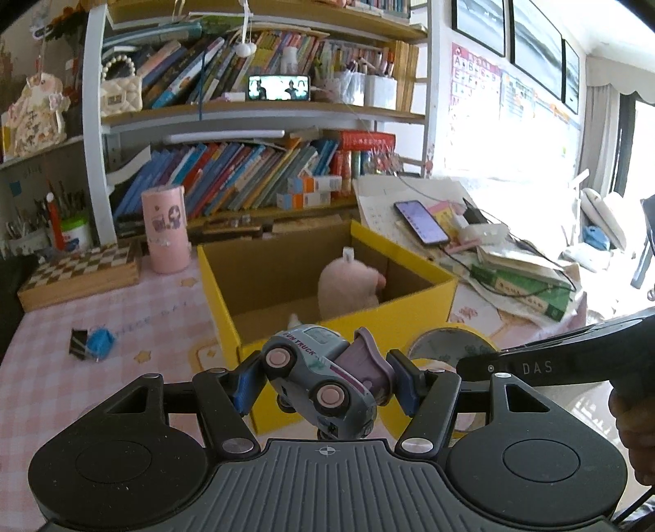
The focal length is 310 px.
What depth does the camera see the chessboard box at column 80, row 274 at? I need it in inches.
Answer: 17.2 in
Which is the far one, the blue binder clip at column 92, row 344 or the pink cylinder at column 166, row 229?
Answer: the pink cylinder
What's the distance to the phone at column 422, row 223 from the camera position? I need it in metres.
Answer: 0.681 m
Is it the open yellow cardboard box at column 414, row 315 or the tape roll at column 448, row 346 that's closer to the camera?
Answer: the tape roll
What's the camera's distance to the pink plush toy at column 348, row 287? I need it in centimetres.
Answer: 35.0 cm
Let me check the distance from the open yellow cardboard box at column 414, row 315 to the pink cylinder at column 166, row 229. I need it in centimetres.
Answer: 46.1 cm
